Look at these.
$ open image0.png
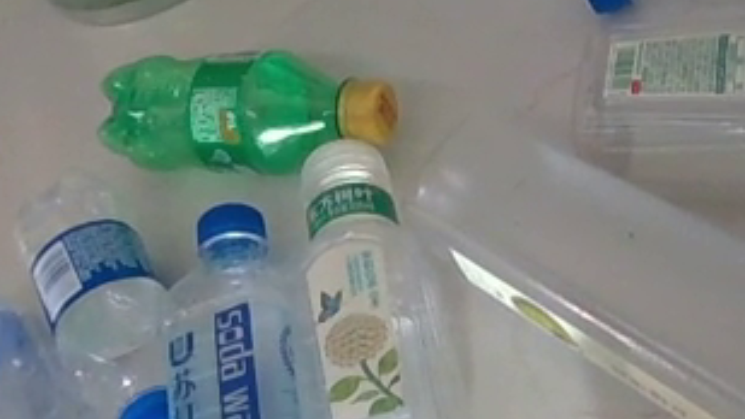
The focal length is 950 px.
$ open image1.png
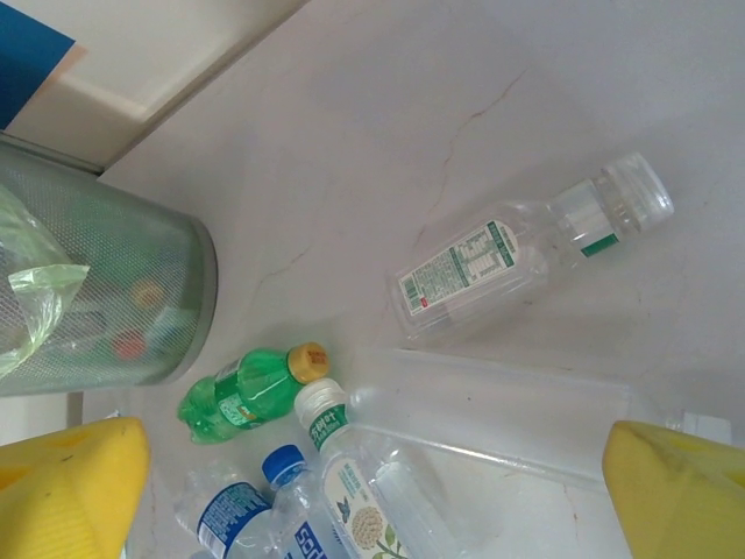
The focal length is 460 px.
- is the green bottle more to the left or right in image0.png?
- Left
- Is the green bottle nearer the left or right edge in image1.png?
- Left
